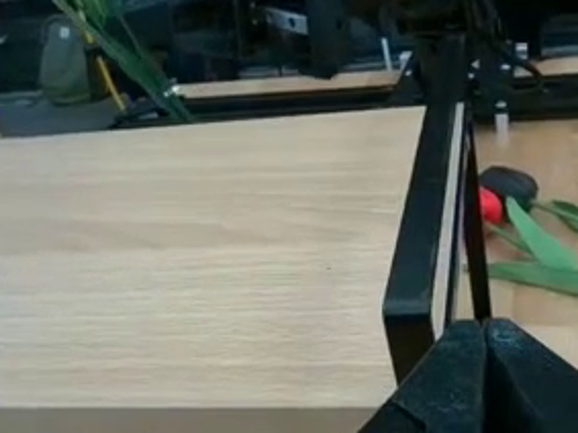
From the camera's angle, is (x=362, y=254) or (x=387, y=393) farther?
(x=362, y=254)

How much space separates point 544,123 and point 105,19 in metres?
0.41

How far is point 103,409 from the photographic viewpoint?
18.5 centimetres

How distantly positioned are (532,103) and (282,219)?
1.486 feet

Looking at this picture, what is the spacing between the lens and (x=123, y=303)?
22.7cm

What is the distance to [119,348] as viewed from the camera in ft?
0.67

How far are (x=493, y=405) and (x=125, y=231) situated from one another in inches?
8.16

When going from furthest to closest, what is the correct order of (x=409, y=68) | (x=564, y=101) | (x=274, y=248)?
(x=409, y=68) > (x=564, y=101) > (x=274, y=248)

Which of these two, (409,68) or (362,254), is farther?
(409,68)

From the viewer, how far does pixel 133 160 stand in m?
0.33

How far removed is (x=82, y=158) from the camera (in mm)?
345

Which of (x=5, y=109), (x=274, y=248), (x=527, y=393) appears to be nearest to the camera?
(x=527, y=393)

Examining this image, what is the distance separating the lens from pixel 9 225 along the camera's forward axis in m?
0.29

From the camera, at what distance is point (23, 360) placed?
0.21 m

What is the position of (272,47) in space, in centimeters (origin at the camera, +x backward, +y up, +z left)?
(-41.7, 10.3, 0.8)

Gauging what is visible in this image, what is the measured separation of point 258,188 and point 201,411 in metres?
0.12

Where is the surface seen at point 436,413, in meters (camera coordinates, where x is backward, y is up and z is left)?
(-0.069, -0.021, -0.016)

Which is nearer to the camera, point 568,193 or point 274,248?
point 274,248

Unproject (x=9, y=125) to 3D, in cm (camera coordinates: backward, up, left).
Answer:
(-345.2, 43.3, 131.8)

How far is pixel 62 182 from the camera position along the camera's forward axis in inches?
12.78

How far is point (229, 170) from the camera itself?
30.1cm

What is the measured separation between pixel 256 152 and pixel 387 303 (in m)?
0.18

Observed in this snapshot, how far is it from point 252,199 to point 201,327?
3.15 inches
